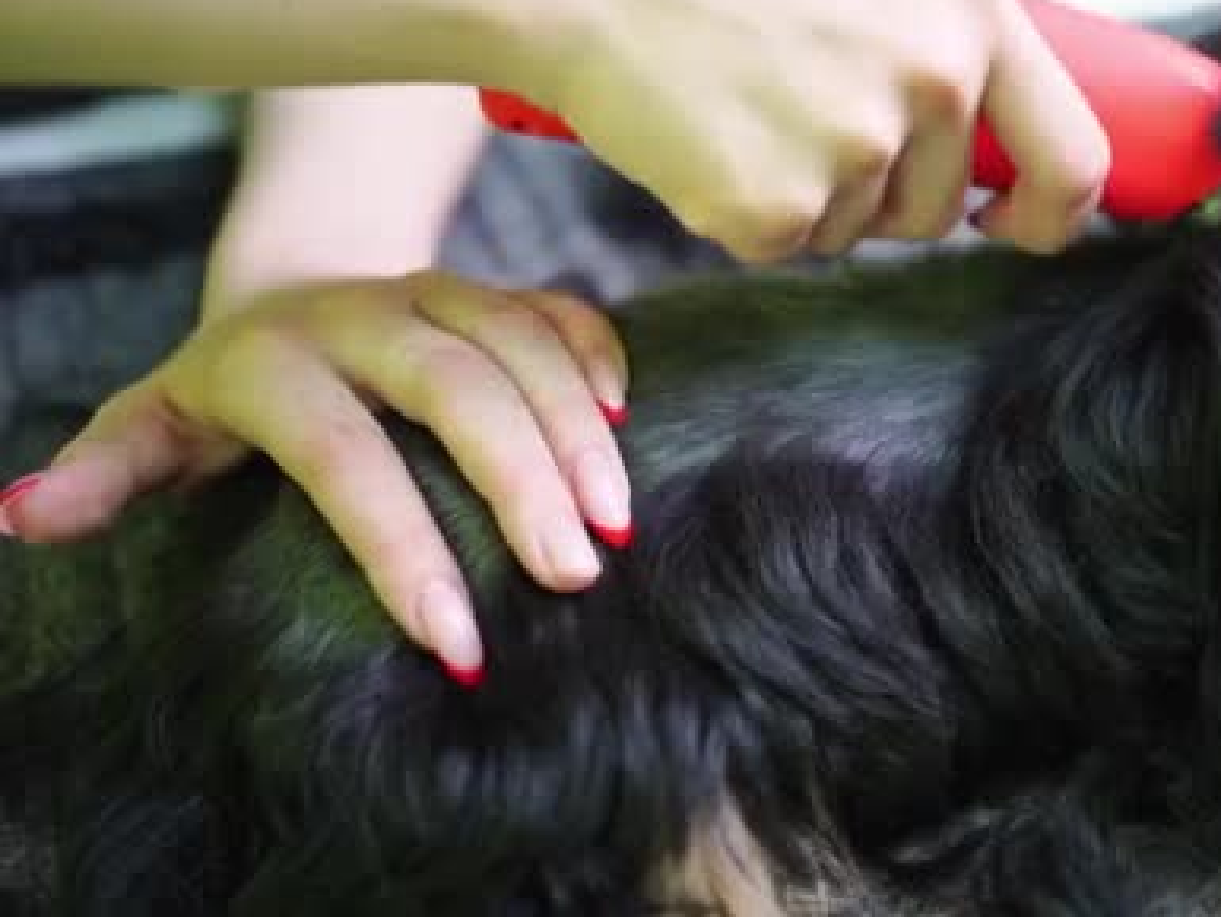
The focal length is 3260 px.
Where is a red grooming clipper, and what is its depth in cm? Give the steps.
Pixel: (1117, 90)
Edges: (483, 103), (1219, 109)
Span in the image = sqrt((1219 - 483)**2 + (109 - 103)**2) = 736 px
True span ~ 16.5 cm
Depth = focal length * true span / span in the image = 3260 * 16.5 / 736 = 73.1 cm
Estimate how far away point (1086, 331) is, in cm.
74.5
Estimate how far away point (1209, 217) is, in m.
0.75
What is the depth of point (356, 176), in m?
0.91
